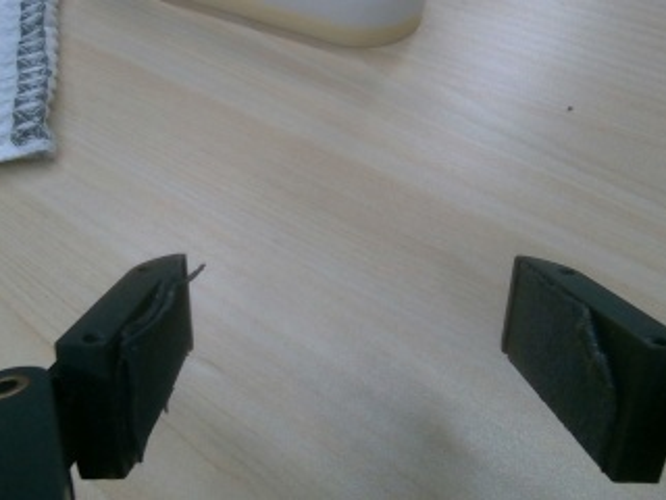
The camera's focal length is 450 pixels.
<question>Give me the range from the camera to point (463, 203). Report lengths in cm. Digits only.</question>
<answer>16.8</answer>
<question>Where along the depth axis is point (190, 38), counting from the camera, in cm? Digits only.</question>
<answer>21.9</answer>
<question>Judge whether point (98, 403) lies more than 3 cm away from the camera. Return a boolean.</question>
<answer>true</answer>
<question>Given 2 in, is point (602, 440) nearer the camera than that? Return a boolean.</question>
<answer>false</answer>
